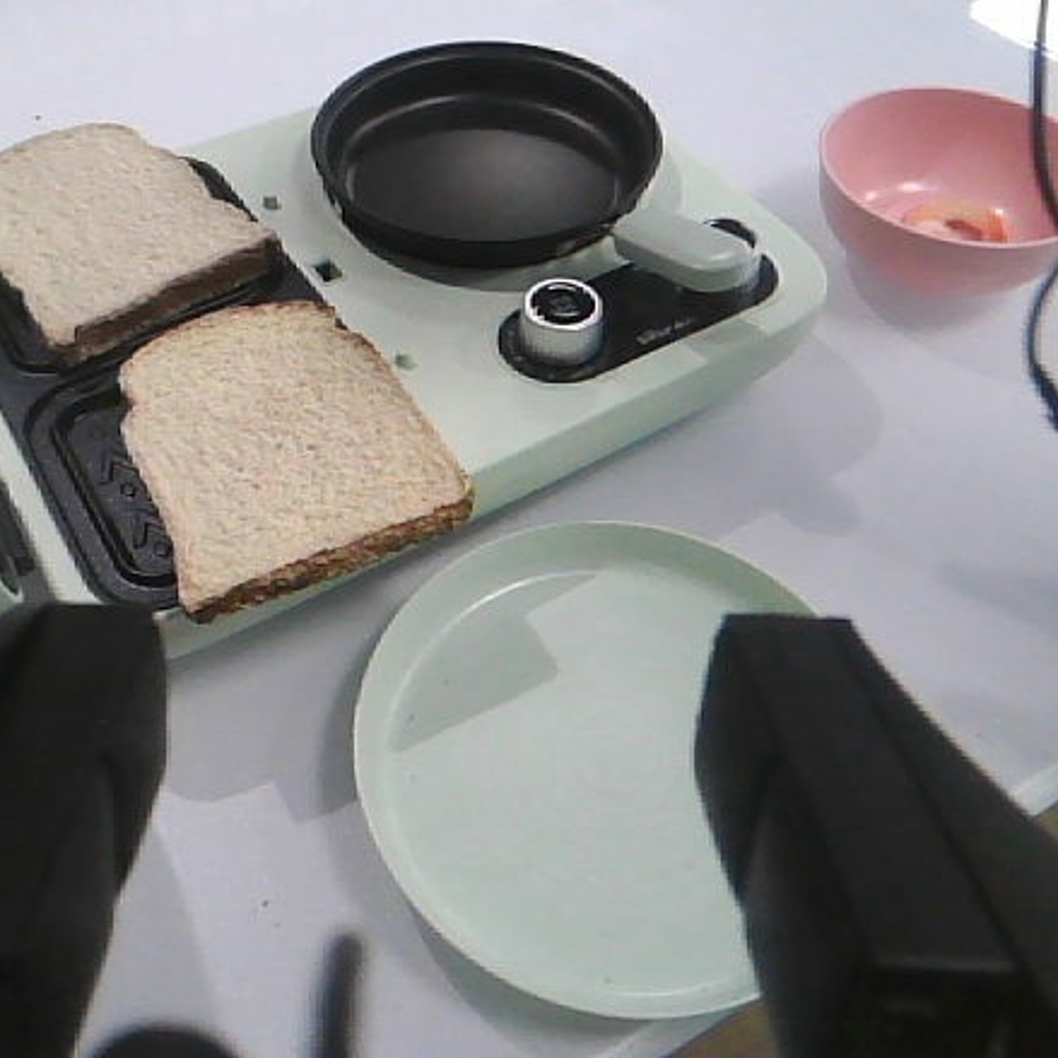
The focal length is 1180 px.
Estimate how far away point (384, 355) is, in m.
0.487
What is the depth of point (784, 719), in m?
0.094
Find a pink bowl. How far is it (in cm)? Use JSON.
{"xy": [931, 196], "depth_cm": 62.7}
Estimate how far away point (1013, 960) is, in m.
0.070
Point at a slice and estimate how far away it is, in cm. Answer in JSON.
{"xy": [287, 456], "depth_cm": 43.2}
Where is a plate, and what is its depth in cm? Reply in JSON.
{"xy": [533, 683], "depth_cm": 44.1}
